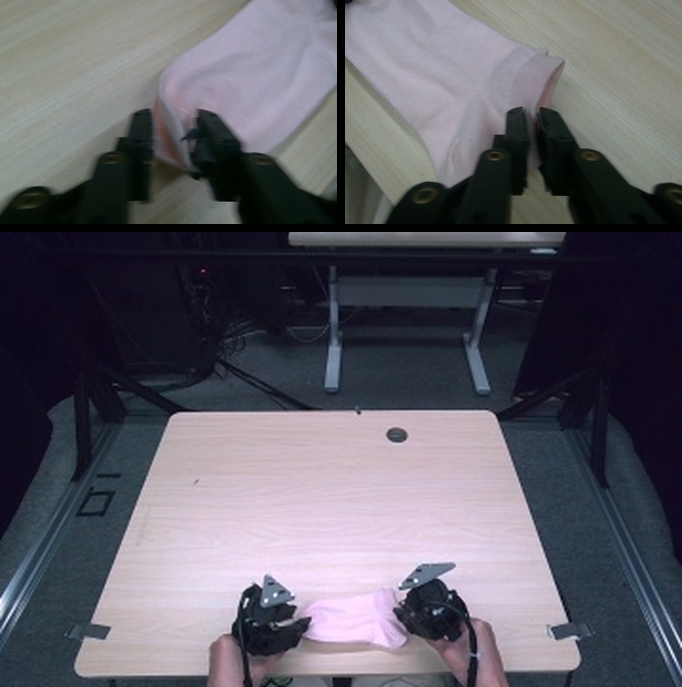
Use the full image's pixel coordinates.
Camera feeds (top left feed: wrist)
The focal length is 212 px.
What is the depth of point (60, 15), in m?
0.161
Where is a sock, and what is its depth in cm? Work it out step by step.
Location: (265, 73)
Edge pixels: (215, 32), (292, 130)
Apparent size = sqrt((292 - 215)**2 + (130 - 32)**2) = 125 px
True size ~ 8.9 cm
Distance = focal length * true size / apparent size = 212 * 8.9 / 125 = 15.1 cm
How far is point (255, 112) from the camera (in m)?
0.124
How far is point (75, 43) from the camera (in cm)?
15.2
